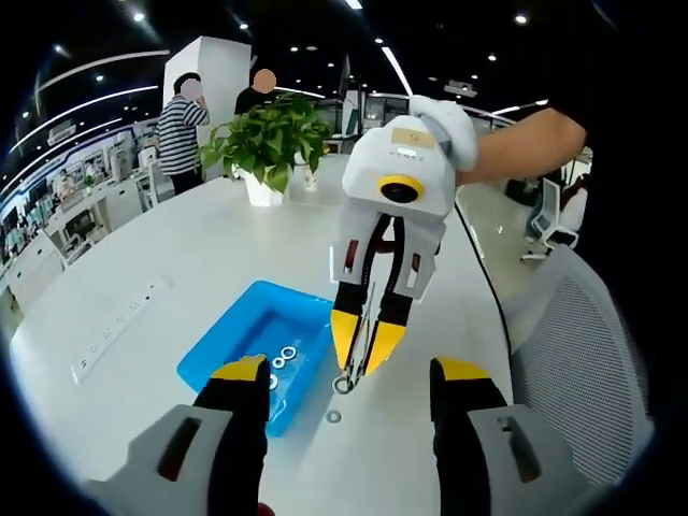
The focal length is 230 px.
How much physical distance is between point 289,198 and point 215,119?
2.82 meters

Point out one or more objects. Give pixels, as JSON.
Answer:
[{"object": "mesh chair", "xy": [586, 356]}, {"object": "washer", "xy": [342, 383]}, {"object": "tweezers", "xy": [366, 328]}]

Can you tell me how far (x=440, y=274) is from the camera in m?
0.41

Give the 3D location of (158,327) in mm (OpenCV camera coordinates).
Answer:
(-295, 105, 249)

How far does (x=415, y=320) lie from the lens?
0.31 meters

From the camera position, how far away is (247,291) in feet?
0.88

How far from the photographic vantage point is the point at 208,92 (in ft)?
6.38

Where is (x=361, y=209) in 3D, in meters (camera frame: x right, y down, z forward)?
(0.010, -0.039, 0.173)

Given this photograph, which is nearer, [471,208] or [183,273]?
[183,273]

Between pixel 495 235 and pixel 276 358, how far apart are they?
9.396ft

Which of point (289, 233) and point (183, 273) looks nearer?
point (183, 273)

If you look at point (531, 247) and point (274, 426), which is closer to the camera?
point (274, 426)

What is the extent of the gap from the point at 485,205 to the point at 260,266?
156.03 inches

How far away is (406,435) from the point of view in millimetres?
172

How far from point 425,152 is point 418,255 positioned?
0.08 meters

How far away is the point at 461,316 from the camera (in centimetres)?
31.5

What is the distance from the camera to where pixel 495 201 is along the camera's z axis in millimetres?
3686

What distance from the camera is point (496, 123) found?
4.07 meters
